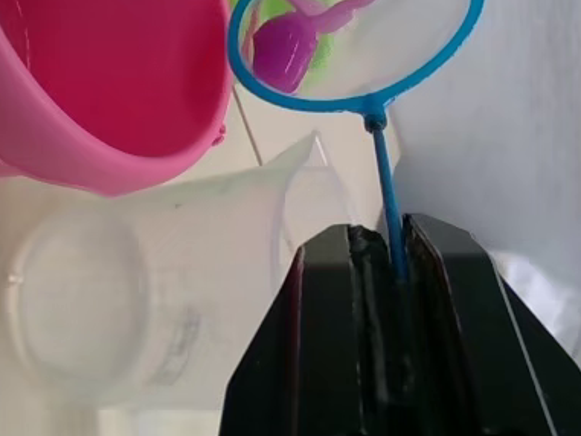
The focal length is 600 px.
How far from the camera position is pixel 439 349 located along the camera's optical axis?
0.215ft

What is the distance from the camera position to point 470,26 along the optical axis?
0.160 meters

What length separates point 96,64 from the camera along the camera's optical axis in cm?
21.3

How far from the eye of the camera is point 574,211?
0.810 m

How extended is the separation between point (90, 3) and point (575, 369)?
198 mm

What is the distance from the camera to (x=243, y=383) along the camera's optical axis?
0.216ft

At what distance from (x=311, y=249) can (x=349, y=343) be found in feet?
0.062

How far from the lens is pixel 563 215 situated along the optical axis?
32.26 inches

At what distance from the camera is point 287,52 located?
172mm

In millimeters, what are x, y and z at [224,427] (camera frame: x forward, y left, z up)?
(64, 7, -22)

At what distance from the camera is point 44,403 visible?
0.249m

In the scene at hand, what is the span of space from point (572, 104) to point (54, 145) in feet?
2.411

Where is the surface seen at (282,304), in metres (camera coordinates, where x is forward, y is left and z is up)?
(0.072, 0.001, -0.010)

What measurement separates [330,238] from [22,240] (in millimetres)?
194

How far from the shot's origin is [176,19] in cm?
19.7

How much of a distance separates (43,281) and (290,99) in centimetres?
13.5

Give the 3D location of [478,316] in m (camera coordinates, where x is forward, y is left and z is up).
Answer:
(0.064, -0.020, -0.011)

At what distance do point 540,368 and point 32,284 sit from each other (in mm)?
221
